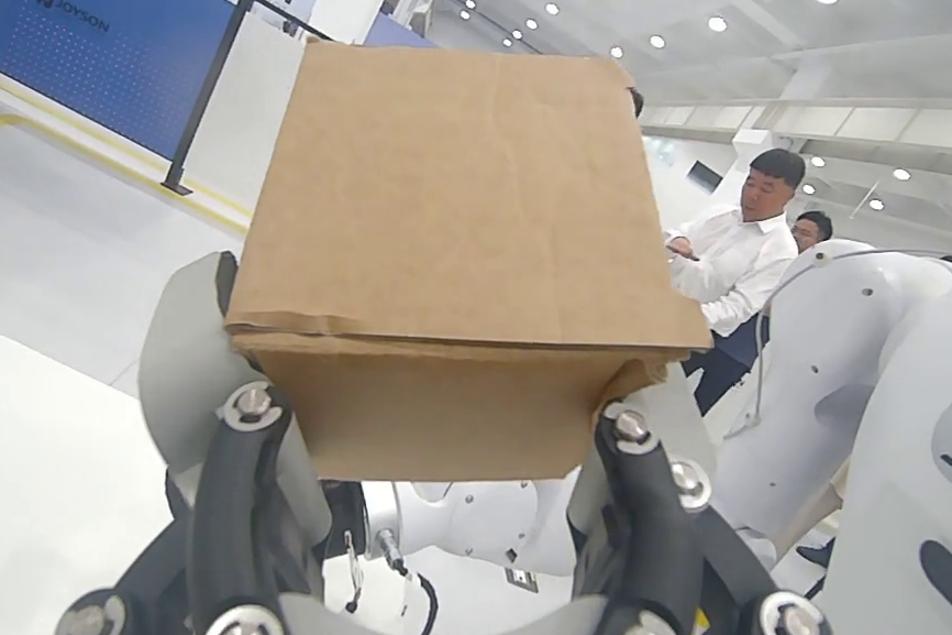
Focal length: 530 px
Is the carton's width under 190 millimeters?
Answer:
Yep
